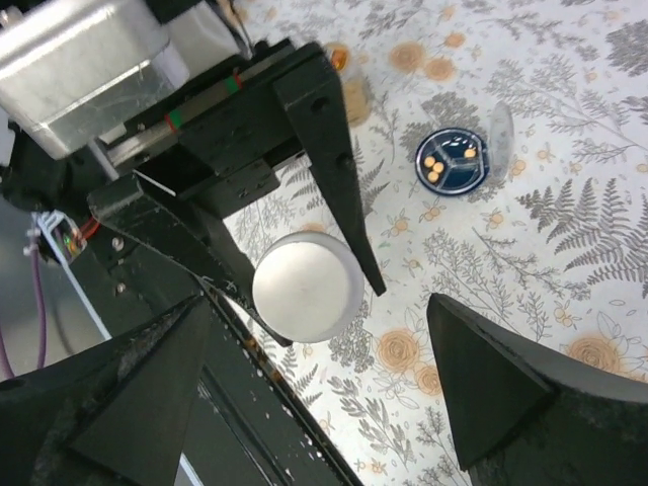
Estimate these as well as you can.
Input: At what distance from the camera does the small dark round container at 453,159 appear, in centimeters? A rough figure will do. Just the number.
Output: 45
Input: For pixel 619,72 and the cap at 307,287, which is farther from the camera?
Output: pixel 619,72
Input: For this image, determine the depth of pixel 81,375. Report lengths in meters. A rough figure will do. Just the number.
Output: 0.08
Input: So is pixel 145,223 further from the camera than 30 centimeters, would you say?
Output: No
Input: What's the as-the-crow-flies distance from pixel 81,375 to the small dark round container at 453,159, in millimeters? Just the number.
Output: 423
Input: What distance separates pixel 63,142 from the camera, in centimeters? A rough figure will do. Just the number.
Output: 11
